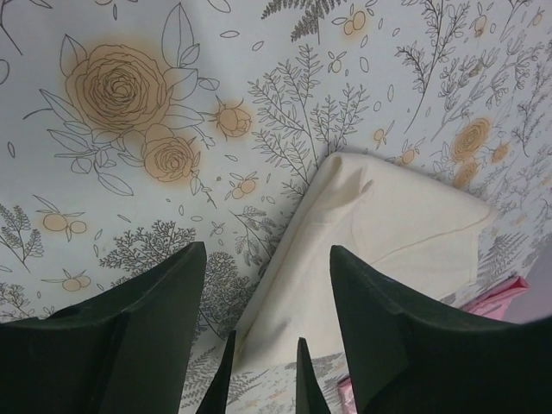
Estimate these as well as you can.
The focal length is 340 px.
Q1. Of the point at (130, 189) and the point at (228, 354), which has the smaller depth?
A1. The point at (130, 189)

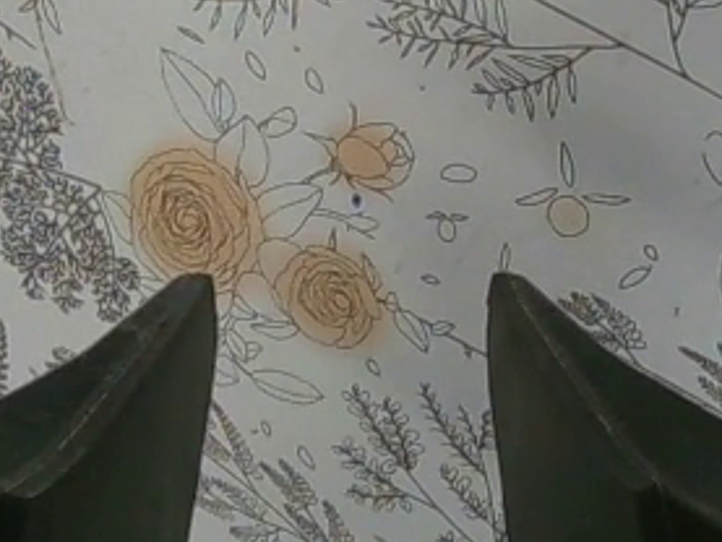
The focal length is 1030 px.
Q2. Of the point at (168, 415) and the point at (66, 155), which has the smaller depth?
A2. The point at (168, 415)

